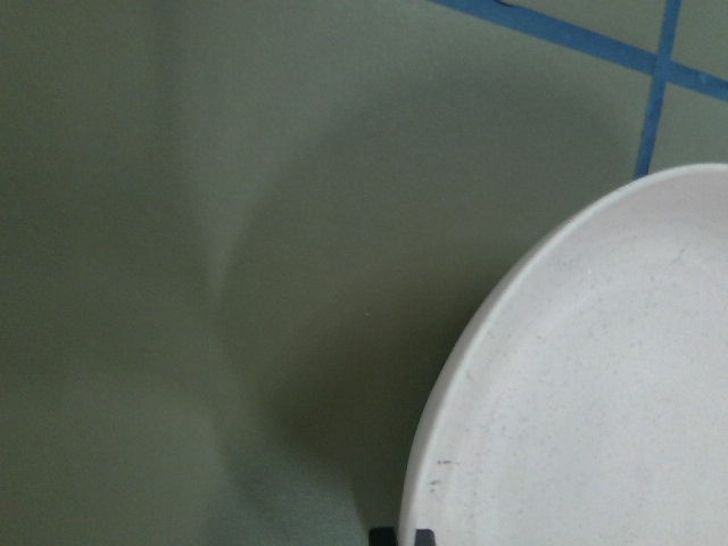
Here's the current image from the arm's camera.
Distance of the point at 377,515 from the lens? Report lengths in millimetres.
218 millimetres

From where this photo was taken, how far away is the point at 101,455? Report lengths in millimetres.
173 millimetres

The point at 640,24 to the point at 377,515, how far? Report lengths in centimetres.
24.0 centimetres

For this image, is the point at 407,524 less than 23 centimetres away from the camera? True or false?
True

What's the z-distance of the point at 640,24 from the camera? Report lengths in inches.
9.1 inches

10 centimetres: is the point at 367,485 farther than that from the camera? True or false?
True

